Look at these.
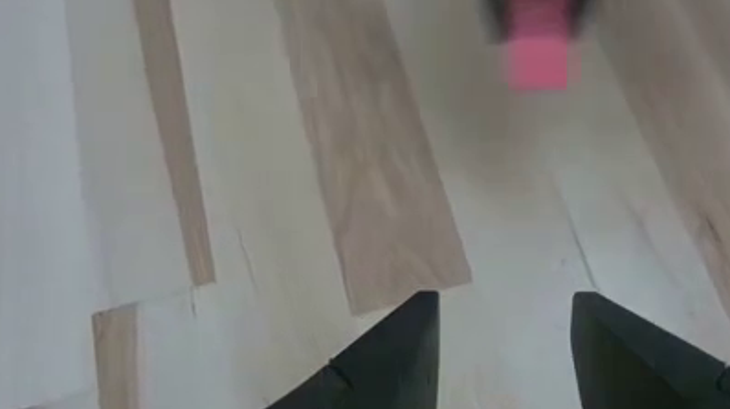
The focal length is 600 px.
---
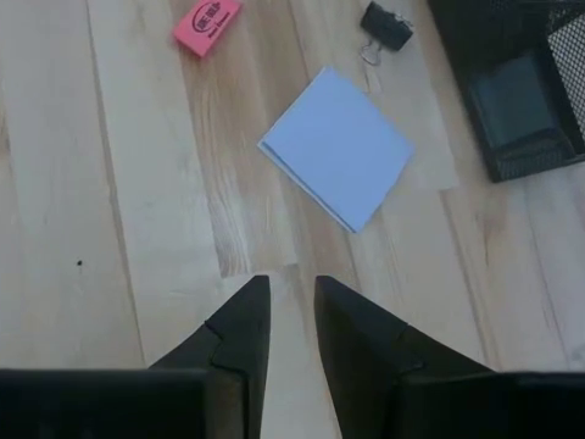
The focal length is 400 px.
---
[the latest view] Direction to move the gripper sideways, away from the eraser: right.
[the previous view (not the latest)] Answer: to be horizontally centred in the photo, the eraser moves left.
